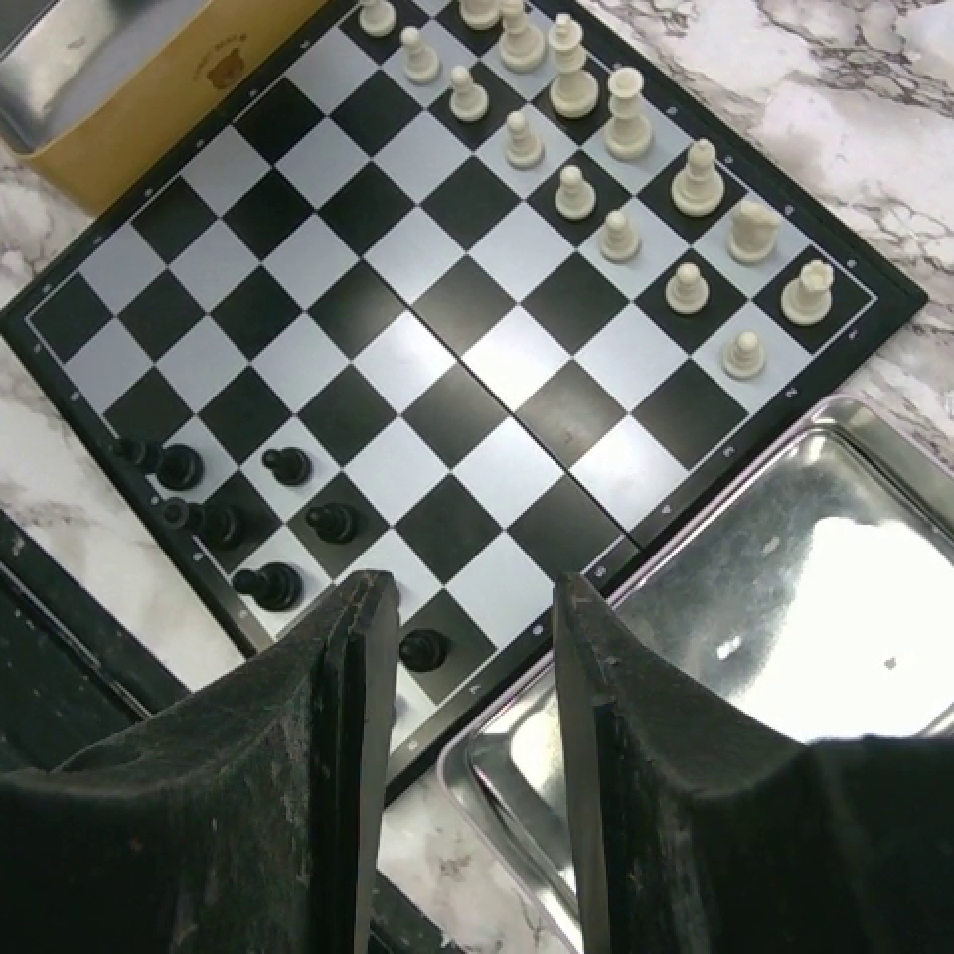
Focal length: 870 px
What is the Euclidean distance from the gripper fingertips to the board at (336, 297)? 23.8 cm
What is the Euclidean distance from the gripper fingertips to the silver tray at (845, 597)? 21.1 cm
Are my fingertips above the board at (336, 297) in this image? no
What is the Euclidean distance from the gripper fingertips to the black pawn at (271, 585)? 19.8 cm
